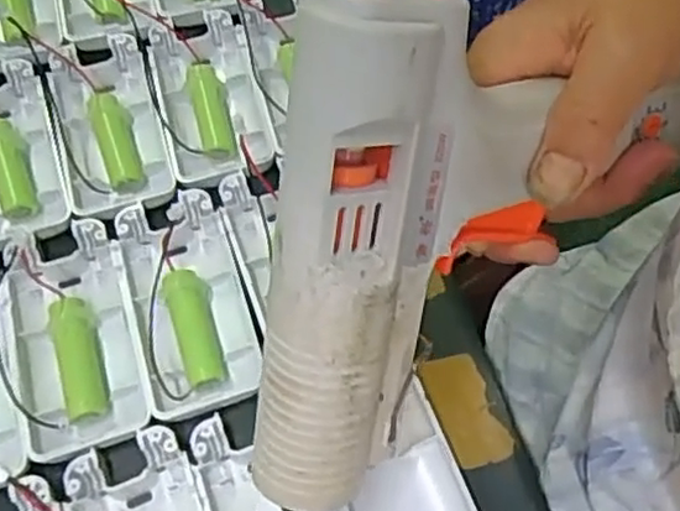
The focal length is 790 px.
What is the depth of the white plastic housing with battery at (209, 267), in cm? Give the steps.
Endpoints: (180, 194), (224, 407)
Actual size ≈ 9.0 cm
Size in the image = √((224 - 180)² + (407 - 194)²) = 217 px
Depth = focal length · actual size / size in the image = 790 · 9.0 / 217 = 32.8 cm
